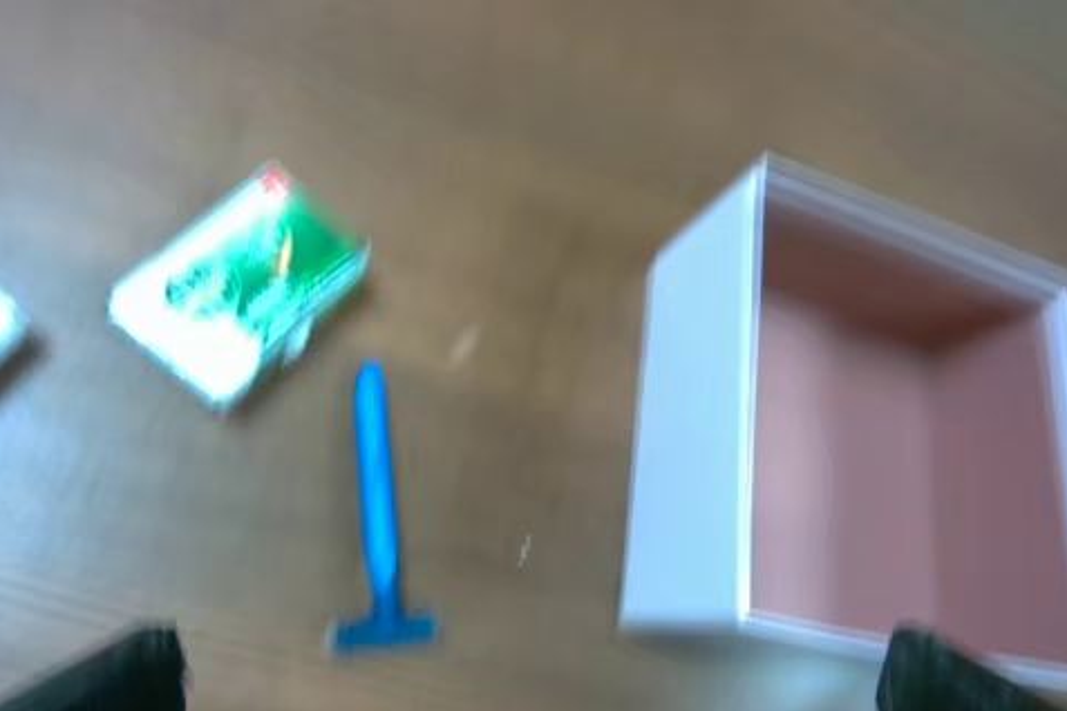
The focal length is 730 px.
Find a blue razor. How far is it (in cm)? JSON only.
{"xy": [392, 627], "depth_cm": 28.4}
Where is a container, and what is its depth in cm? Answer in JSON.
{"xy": [864, 499], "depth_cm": 39.6}
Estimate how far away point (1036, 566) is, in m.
0.342
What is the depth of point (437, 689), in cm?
29.2
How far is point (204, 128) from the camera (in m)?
0.328
